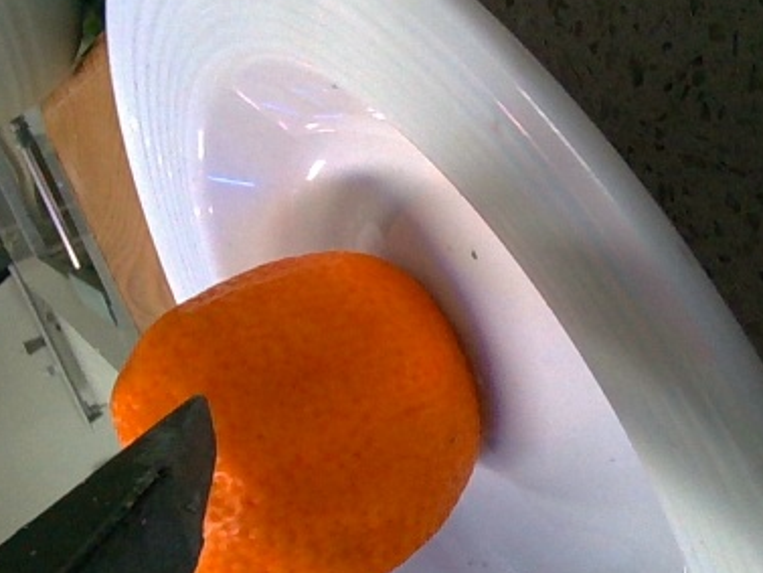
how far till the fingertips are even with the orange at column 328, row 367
37 millimeters.

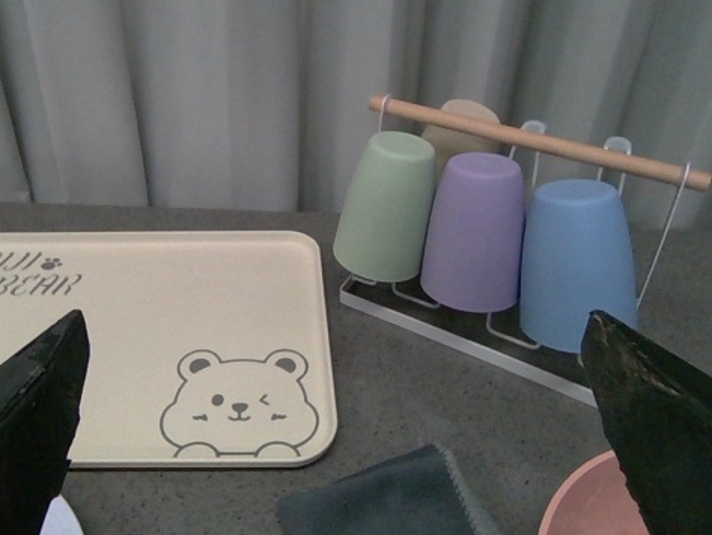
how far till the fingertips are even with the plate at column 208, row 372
262 millimeters.

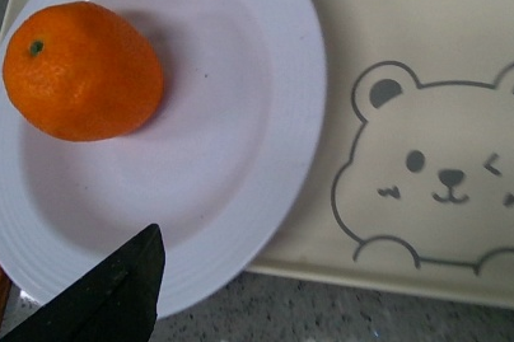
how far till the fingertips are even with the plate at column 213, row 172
143 millimeters.

